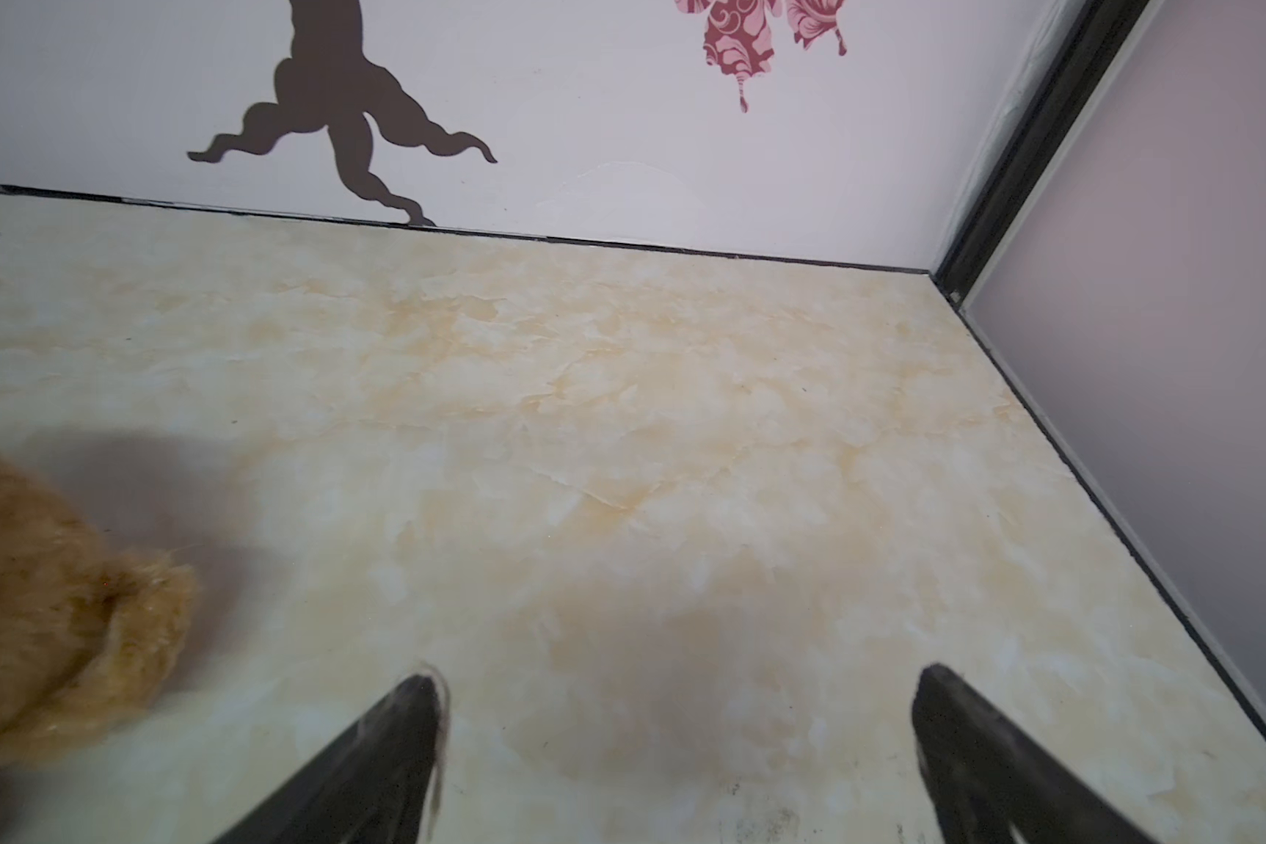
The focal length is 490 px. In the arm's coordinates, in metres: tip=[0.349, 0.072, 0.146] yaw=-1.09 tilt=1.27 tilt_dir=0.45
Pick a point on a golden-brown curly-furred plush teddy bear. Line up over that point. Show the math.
Golden-brown curly-furred plush teddy bear: pixel (90, 612)
Going straight down, the gripper lands at: (630, 826)
Gap right in the image ≈ -0.205 m
Gap up in the image ≈ 0.052 m
Image right, in the arm's axes = (cos(yaw), sin(yaw)) = (cos(-1.09), sin(-1.09)) = (0.462, -0.887)
Image up, in the arm's axes = (-sin(yaw), cos(yaw)) = (0.887, 0.462)
Move = gap right * image right + gap up * image up = -0.205 * (0.462, -0.887) + 0.052 * (0.887, 0.462) = (-0.049, 0.206) m
Goal = tip + move = (0.349, 0.072) + (-0.049, 0.206) = (0.300, 0.278) m
Length of the move = sqrt((-0.049)^2 + 0.206^2) = 0.212 m
Already lined up (within 0.02 m)? 0.212 >= 0.02, so no
